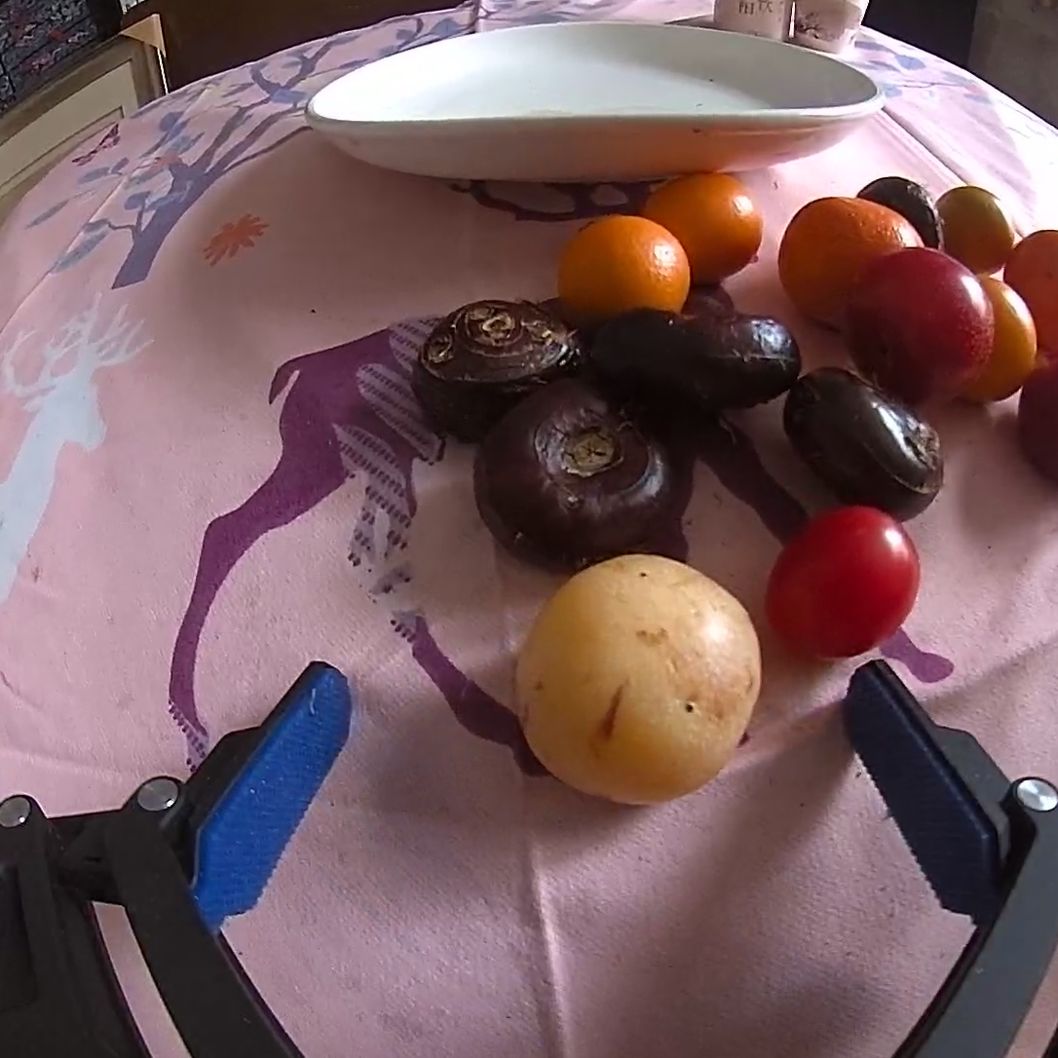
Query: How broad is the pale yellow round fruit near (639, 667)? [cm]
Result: 3.8 cm.
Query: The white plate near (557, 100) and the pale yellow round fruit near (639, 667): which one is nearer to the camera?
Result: The pale yellow round fruit.
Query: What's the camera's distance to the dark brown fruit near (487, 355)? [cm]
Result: 13.4 cm.
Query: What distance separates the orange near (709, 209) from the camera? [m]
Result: 0.166 m.
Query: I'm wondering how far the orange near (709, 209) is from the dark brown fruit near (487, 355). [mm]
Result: 87 mm.
